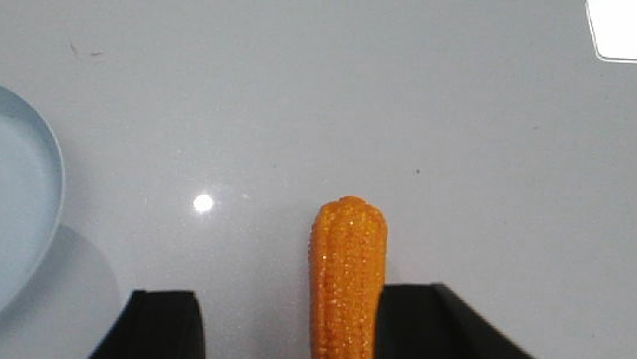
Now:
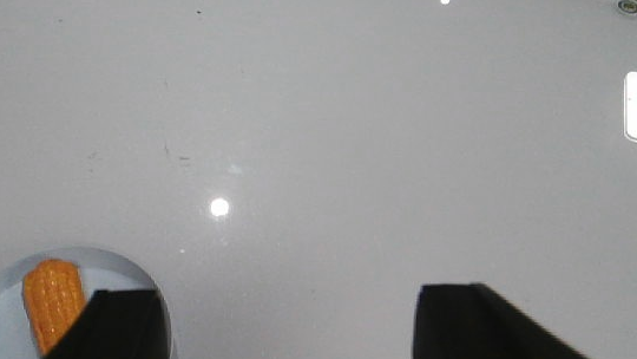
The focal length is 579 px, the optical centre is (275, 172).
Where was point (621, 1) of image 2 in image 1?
out of view
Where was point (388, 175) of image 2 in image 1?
[345, 29]
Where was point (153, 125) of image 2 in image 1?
[56, 26]
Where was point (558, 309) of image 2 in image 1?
[574, 132]
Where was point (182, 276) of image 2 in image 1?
[109, 179]
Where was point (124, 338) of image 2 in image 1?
on the gripper
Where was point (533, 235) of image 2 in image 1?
[528, 60]
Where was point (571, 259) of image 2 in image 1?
[578, 77]
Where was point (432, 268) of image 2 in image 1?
[414, 116]
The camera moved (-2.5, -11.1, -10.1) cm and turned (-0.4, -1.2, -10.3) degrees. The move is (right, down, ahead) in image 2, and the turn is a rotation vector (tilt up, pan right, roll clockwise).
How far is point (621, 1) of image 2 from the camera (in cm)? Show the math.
Same point in image 1: out of view, so can't triangulate
Depth: about 73.0 cm
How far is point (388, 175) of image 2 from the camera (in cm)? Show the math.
Same point in image 1: (345, 29)
Lens distortion: small
Corrected for the turn = (345, 29) rotated by (0.4, 1.2, 10.3) degrees = (382, 40)
Shift in y = 40 - 175 = -135 px
Pixels from centre = 40 - 172 = -132 px
Depth = (focal length * move down - pixels from centre * move ahead) / shift = (579 * (-11.1) - (-132) * (-10.1)) / (-135) = (-6426.9 - 1333.2) / (-135) = -7760.1 / (-135) = 57.5 cm
